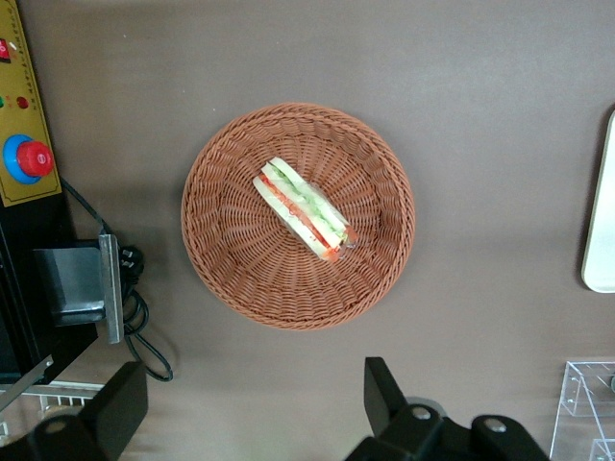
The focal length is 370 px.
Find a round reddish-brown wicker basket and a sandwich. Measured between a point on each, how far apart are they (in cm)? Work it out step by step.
Round reddish-brown wicker basket: pixel (240, 269), depth ≈ 53.2 cm
Sandwich: pixel (303, 209), depth ≈ 42.0 cm
Difference in the image plane ≈ 11.9 cm
Depth difference = 53.2 - 42.0 = 11.2 cm
Straight-line distance = √(difference in the image plane² + depth difference²) = √(11.9² + 11.2²) = 16.3 cm
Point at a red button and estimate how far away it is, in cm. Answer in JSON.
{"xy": [24, 158], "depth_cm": 43.3}
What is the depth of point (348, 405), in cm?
60.8
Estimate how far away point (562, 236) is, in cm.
51.5
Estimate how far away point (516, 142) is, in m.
0.48
